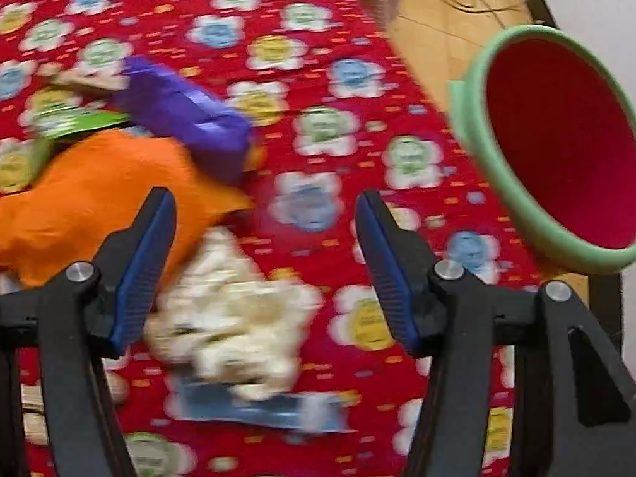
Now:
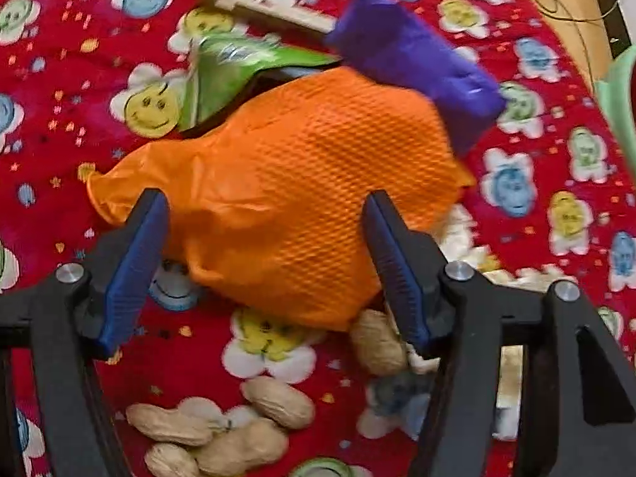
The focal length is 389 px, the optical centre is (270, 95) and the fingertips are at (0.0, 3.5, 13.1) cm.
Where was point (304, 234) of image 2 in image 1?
[81, 251]
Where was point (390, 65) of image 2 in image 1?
[159, 119]
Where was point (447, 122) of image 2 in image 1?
[197, 159]
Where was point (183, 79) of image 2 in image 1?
[30, 146]
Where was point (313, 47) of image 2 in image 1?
[118, 109]
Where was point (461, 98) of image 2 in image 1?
[211, 139]
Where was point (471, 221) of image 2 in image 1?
[245, 240]
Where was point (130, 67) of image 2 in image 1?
out of view
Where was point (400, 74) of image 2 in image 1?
[167, 125]
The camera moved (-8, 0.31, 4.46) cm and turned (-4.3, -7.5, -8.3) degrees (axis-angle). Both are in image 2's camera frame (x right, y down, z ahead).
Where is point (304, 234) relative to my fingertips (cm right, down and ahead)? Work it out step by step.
In image 1: (81, 251)
Lens distortion: too large to triangulate
Estimated depth ~ 11.2 cm
Right of the camera ~ 1.0 cm
Down from the camera ~ 4.2 cm
From the fingertips = (right, down, depth) - fingertips = (1.0, 4.2, 11.2) - (0.0, 3.5, 13.1) = (1.0, 0.7, -1.9) cm
Would closing now pinch that exact spot? yes
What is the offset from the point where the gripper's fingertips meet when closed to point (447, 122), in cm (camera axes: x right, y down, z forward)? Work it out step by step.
In image 1: (197, 159)
Lens distortion: too large to triangulate
Estimated depth ~ 14.0 cm
Right of the camera ~ 6.9 cm
Down from the camera ~ 1.0 cm
From the fingertips = (right, down, depth) - fingertips = (6.9, 1.0, 14.0) - (0.0, 3.5, 13.1) = (6.9, -2.5, 0.9) cm
Would closing now pinch that exact spot? no
